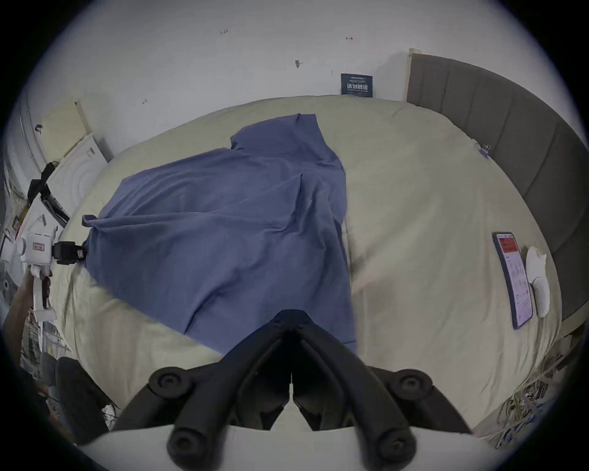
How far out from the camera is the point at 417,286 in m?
0.149

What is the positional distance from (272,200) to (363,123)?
355 millimetres

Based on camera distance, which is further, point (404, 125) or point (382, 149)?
point (404, 125)

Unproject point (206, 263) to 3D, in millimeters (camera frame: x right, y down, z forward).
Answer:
(-100, 32, 181)

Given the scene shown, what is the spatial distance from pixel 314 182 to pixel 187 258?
19.2 cm

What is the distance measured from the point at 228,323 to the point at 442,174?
1.289ft

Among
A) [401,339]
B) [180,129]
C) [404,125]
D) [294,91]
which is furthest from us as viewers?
[294,91]

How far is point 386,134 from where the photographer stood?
319mm

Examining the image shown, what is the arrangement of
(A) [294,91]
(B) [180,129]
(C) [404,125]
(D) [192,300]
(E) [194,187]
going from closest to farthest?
(D) [192,300], (E) [194,187], (C) [404,125], (B) [180,129], (A) [294,91]

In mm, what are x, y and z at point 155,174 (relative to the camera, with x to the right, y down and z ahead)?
(-350, -153, 329)

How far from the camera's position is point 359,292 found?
0.510 feet

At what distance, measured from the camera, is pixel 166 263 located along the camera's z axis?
0.185m

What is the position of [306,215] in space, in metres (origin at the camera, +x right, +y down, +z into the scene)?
(0.014, -0.024, 0.203)

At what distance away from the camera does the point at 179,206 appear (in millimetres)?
246

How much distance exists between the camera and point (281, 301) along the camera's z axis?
15.6 centimetres

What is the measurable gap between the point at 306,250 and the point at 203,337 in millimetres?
141

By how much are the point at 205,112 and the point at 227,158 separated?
2.748 ft

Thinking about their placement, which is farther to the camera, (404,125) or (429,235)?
(404,125)

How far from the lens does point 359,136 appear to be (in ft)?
1.044

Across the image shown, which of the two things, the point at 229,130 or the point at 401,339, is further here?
the point at 229,130

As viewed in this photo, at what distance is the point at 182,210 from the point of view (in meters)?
0.240

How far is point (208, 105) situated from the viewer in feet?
2.394

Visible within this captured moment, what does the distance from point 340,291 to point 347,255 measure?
4.2cm
